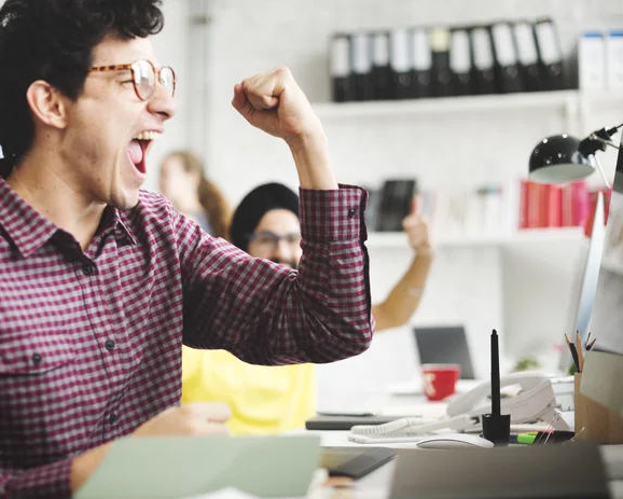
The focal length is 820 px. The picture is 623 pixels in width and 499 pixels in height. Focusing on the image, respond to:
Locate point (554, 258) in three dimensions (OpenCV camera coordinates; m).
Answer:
(1.15, 0.04, 3.87)

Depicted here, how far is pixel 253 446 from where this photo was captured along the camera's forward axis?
2.29ft

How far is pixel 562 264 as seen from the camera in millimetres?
3867

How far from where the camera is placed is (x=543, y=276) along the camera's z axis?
3.89m

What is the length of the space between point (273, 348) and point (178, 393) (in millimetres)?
163

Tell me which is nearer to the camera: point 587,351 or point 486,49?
point 587,351

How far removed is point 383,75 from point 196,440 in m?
3.37

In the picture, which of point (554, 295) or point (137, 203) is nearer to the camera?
point (137, 203)

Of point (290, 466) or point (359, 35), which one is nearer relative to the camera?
point (290, 466)

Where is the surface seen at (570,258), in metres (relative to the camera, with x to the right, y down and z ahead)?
(1.22, 0.04, 3.85)

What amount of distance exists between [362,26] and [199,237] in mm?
2997

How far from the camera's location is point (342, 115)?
4027mm

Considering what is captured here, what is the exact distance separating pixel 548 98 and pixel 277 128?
2737mm

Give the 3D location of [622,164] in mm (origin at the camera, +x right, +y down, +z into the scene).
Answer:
(412, -113, 1088)

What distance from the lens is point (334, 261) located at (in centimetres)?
120

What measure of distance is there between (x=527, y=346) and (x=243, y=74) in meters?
1.99

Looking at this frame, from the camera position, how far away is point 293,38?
4.23m

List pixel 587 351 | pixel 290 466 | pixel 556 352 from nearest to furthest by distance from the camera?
1. pixel 290 466
2. pixel 587 351
3. pixel 556 352

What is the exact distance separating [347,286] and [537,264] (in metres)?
2.89

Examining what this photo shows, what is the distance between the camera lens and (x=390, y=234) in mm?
3828

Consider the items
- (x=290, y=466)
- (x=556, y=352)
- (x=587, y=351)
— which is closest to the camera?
(x=290, y=466)

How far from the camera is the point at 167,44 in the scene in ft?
13.4

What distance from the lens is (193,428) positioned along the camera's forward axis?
0.82 meters
